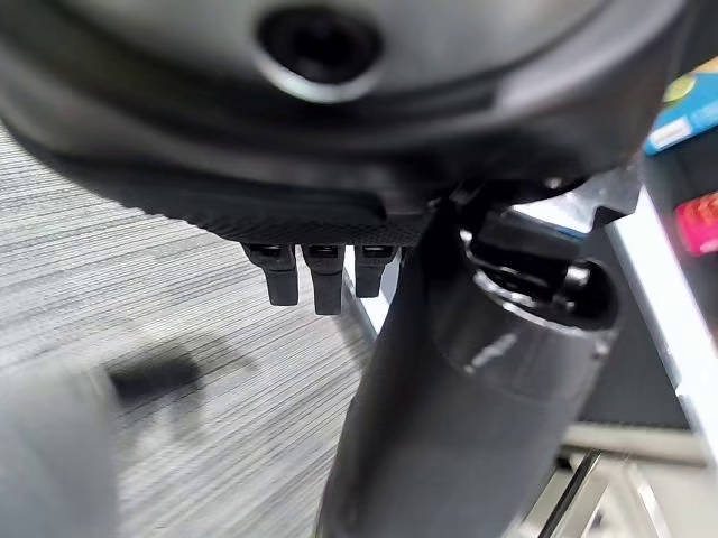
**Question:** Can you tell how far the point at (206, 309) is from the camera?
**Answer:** About 61.4 centimetres.

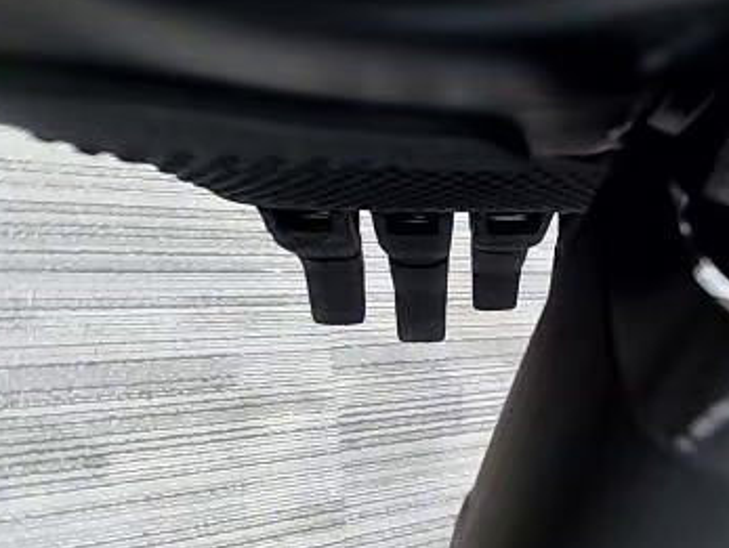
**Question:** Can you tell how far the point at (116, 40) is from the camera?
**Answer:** About 5.7 centimetres.

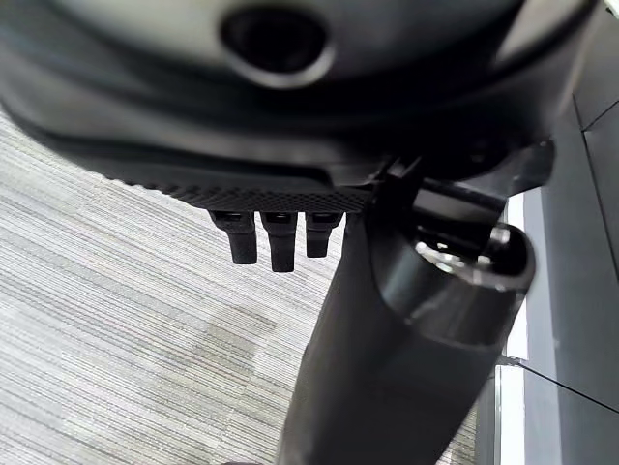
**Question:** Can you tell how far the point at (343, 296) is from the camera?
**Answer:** About 8.0 centimetres.

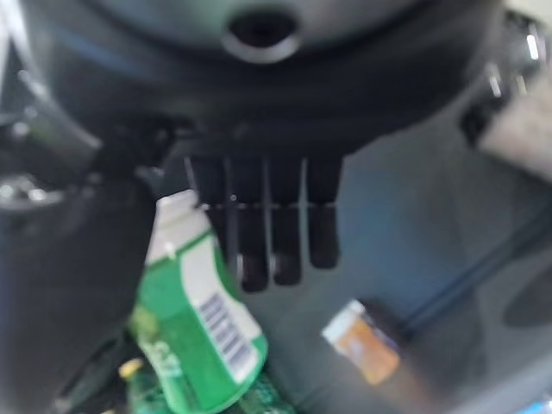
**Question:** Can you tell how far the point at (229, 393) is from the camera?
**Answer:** About 10.6 centimetres.

